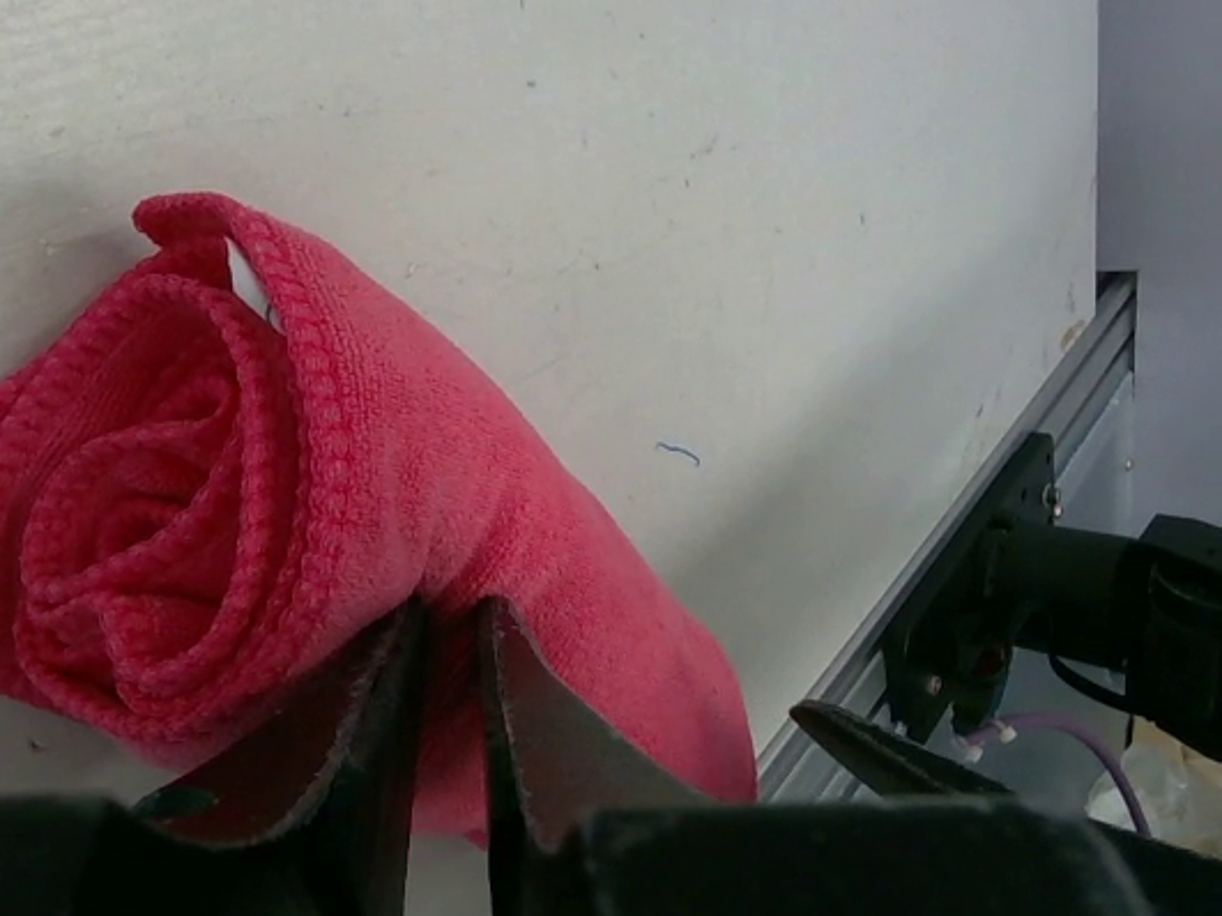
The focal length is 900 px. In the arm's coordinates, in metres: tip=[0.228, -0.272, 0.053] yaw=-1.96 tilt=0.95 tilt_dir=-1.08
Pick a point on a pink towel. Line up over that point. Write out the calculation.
Pink towel: pixel (201, 491)
Going straight down, the gripper lands at: (301, 554)
Offset right in the picture ≈ -0.039 m
Offset up in the picture ≈ 0.025 m
Picture right, in the arm's axes = (cos(yaw), sin(yaw)) = (cos(-1.96), sin(-1.96)) = (-0.379, -0.925)
Picture up, in the arm's axes = (-sin(yaw), cos(yaw)) = (0.925, -0.379)
Move = offset right × picture right + offset up × picture up = -0.039 × (-0.379, -0.925) + 0.025 × (0.925, -0.379) = (0.038, 0.027) m
Target = tip + move = (0.228, -0.272) + (0.038, 0.027) = (0.266, -0.245) m
Distance to move = √(0.038² + 0.027²) = 0.047 m
Lined up before moving (within 0.02 m)? 0.047 ≥ 0.02, so no
